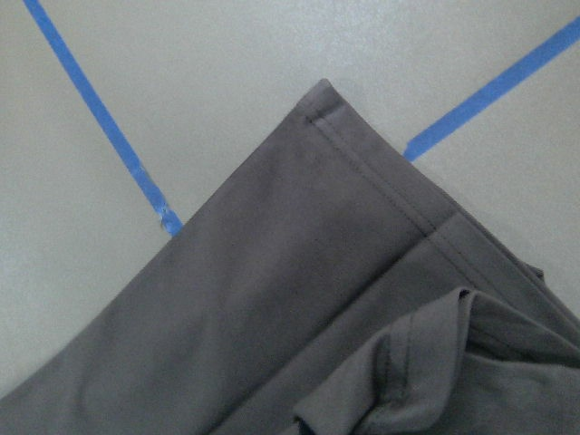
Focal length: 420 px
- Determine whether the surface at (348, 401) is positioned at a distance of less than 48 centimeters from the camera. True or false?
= True
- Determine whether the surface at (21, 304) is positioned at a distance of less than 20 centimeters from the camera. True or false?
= False
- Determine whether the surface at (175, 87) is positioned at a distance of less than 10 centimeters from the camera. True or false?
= False
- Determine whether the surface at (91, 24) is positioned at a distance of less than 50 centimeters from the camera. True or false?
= True
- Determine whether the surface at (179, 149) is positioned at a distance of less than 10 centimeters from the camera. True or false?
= False
